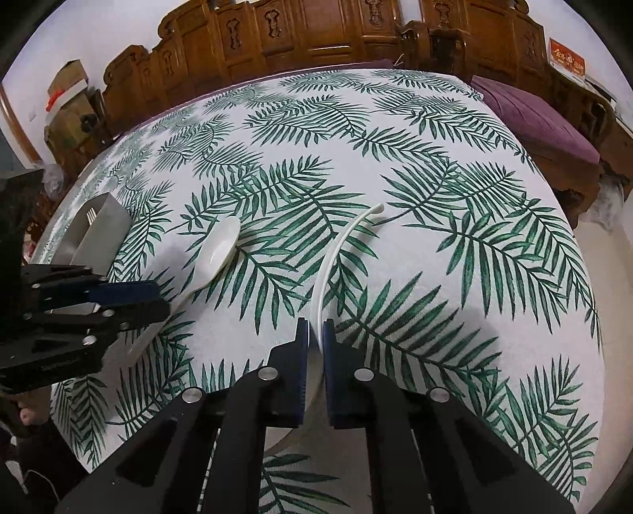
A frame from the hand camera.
depth reading for the spot at pixel (230, 178) (cm):
24.8
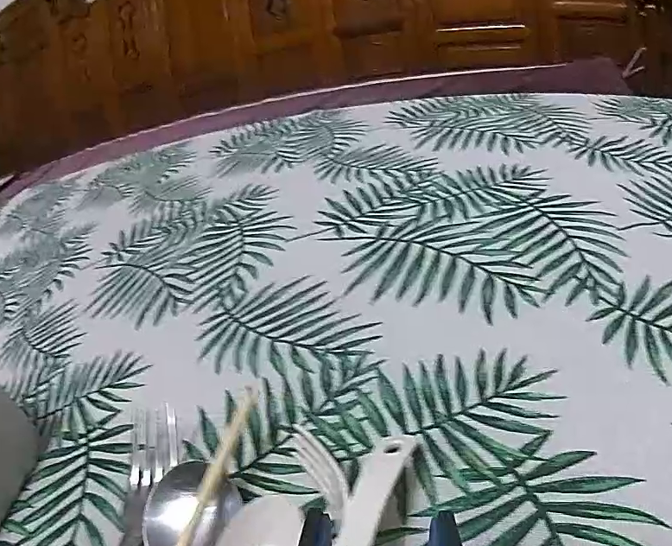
depth reading for the spot at pixel (30, 154) (cm):
170.2
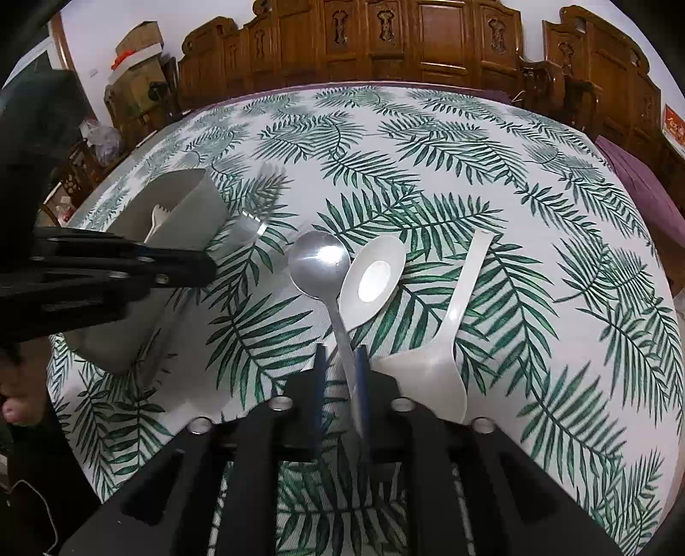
depth reading for the spot at pixel (374, 233) (cm):
20.1
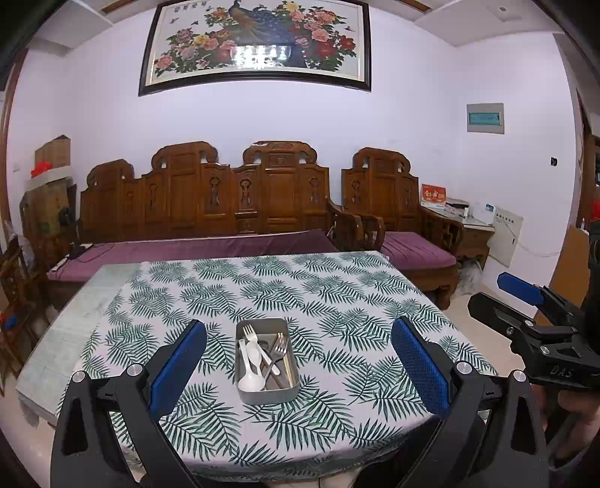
depth reading for the spot at pixel (164, 141) (cm):
133.8
